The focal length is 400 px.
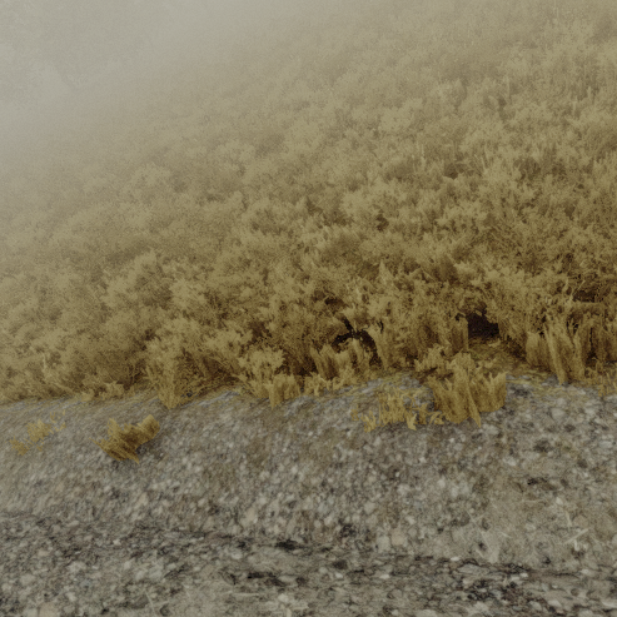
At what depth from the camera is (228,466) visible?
3040mm

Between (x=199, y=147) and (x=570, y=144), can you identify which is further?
(x=199, y=147)

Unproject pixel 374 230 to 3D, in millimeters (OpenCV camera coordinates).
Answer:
(839, -965, 4919)

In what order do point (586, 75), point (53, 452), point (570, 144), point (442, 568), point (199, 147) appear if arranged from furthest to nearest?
point (199, 147), point (586, 75), point (570, 144), point (53, 452), point (442, 568)

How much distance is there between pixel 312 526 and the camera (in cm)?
247

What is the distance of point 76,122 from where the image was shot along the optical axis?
859 inches

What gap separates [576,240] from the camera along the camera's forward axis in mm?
3221

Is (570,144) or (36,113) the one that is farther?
(36,113)

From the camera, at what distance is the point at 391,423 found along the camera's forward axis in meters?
2.62

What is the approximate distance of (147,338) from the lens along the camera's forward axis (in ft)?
18.7

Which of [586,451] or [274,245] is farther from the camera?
[274,245]

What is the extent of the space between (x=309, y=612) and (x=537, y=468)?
1.42 metres

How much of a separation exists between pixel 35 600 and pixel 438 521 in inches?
105

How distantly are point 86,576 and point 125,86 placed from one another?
2696 centimetres

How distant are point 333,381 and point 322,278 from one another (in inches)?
53.9

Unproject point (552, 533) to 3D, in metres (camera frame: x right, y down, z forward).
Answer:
(1.22, 1.12, 1.92)

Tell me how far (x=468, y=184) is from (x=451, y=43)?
16.9 feet

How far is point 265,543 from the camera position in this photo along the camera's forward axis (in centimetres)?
250

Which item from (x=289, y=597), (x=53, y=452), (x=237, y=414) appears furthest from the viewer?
(x=53, y=452)

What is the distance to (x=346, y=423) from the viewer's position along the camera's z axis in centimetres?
286

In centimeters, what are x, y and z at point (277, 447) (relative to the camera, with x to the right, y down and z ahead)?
(-22, 102, 297)

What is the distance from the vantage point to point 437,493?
228 cm
